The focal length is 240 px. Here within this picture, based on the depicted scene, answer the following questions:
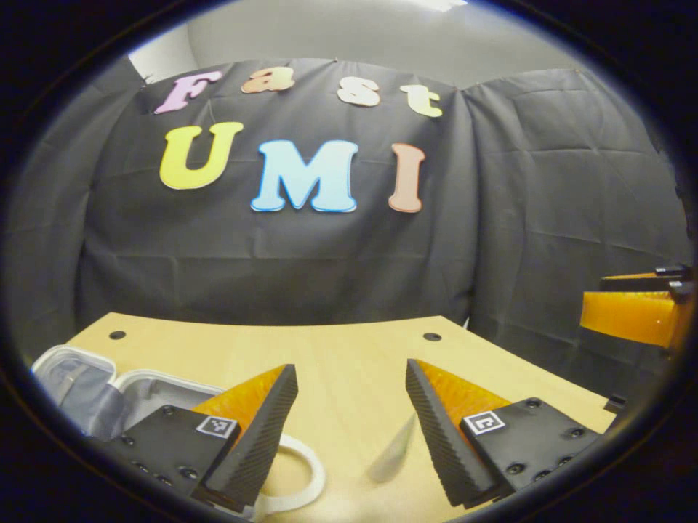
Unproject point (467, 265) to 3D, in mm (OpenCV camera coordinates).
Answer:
(567, 19, 1008)

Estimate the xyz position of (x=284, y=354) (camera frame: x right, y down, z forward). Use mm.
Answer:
(-157, 256, 511)

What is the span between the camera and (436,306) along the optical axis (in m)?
1.059

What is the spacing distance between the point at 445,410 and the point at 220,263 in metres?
0.906

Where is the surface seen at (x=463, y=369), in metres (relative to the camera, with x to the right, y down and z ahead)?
(0.288, 0.306, 0.474)

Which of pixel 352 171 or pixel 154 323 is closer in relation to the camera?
pixel 154 323

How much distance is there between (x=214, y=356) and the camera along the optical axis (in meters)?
0.439

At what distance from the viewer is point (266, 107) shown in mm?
744

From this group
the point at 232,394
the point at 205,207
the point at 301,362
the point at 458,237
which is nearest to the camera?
the point at 232,394

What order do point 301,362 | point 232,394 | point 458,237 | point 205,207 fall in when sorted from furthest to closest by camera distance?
point 458,237 > point 205,207 > point 301,362 > point 232,394

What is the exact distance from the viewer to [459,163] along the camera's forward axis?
0.933 m

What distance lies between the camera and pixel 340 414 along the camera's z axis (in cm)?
32.2

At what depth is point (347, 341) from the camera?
2.008ft

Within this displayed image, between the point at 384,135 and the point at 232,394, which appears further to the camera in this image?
the point at 384,135

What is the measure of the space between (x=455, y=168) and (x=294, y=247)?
841 mm

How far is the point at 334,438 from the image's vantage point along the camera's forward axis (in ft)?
0.854

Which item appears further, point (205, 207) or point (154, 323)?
point (205, 207)

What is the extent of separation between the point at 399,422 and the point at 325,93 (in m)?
1.291

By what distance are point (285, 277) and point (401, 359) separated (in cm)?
55.5

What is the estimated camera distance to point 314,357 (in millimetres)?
515

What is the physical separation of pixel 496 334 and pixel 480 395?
1.019 meters

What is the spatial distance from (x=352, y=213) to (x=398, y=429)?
83.3 cm

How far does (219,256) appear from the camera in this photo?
79.6cm
